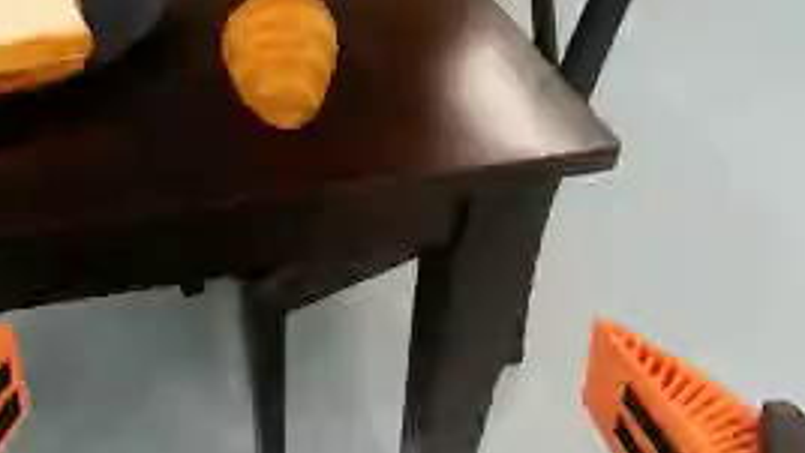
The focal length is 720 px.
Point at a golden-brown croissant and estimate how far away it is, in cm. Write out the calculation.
Position in the image: (280, 37)
Endpoints: (241, 96), (328, 9)
Apparent size = √((328 − 241)² + (96 − 9)²) = 123 px
Real size ≈ 7.5 cm
Depth = focal length × real size / apparent size = 720 × 7.5 / 123 = 43.9 cm
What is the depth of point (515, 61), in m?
0.460
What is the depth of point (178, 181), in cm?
37.3
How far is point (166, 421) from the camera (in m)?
1.058
